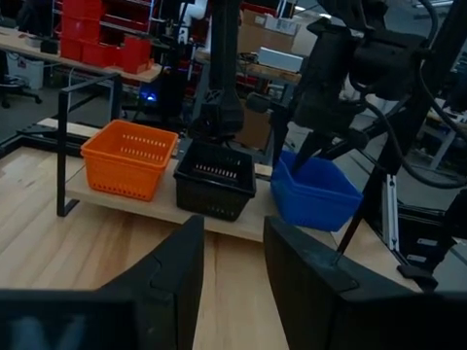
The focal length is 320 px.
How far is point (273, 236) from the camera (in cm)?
9.3
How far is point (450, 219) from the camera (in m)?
0.73
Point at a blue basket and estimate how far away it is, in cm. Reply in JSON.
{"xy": [317, 197], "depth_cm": 43.4}
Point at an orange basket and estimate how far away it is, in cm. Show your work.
Pixel: (125, 161)
Opposite edges: (82, 149), (164, 168)
Span in pixels = √((164 − 82)² + (168 − 149)²) = 84 px
True span ≈ 10.9 cm
Depth = focal length × true span / span in pixels = 320 × 10.9 / 84 = 41.5 cm
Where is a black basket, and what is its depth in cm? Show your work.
Pixel: (213, 202)
Opposite edges: (175, 171), (255, 191)
Span in pixels = √((255 − 175)² + (191 − 171)²) = 82 px
True span ≈ 11.3 cm
Depth = focal length × true span / span in pixels = 320 × 11.3 / 82 = 44.1 cm
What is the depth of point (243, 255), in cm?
46.9
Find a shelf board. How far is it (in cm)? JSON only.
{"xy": [245, 228], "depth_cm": 45.3}
